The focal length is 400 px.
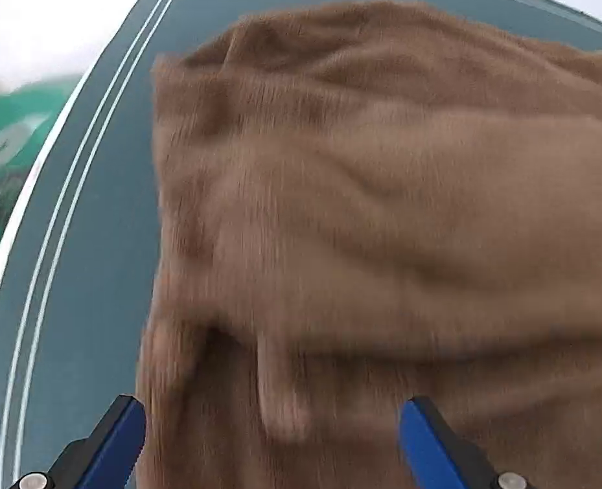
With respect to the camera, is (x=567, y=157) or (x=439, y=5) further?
(x=439, y=5)

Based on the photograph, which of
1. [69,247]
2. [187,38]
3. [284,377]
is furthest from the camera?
[187,38]

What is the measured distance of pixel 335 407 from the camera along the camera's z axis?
0.14 meters

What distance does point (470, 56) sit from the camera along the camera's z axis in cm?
22.9

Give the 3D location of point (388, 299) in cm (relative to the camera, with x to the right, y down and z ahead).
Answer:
(3.3, 2.0, 14.7)

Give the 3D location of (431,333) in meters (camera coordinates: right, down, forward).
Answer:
(0.050, 0.033, 0.143)

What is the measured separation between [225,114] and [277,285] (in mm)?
104

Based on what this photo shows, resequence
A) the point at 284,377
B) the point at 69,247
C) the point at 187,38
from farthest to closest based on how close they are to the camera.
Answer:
the point at 187,38 → the point at 69,247 → the point at 284,377

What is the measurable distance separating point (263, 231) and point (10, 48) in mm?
626

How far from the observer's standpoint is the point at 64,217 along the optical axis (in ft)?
0.66

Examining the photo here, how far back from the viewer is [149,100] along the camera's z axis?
246 mm

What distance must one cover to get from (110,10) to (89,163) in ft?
1.24

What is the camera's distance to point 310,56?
0.23m

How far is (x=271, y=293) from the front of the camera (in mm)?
140

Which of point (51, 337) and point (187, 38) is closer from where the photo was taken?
point (51, 337)

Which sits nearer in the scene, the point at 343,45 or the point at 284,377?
the point at 284,377

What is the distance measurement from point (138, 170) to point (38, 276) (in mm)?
83

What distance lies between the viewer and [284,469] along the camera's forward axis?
13.6 centimetres

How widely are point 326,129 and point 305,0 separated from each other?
0.680 ft

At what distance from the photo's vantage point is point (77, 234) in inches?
7.64

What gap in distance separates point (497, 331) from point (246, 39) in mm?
211

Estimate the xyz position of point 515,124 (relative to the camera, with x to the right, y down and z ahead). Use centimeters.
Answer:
(12.3, -7.2, 19.8)

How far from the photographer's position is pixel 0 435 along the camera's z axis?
0.14 m
